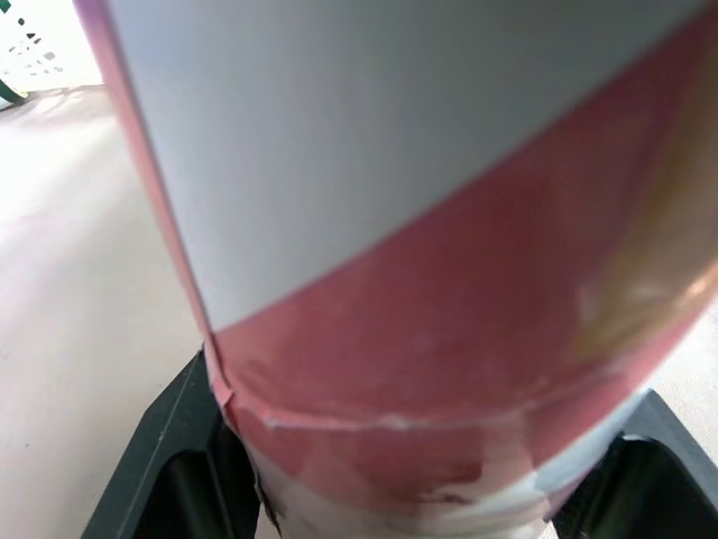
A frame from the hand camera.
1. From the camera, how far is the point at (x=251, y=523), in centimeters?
7.6 centimeters
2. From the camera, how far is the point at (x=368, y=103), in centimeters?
4.4 centimeters
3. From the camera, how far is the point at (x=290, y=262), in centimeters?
5.4 centimeters
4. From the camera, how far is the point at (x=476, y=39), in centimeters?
4.2 centimeters
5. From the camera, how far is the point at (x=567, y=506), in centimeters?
6.8 centimeters
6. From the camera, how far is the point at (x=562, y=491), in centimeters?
6.4 centimeters
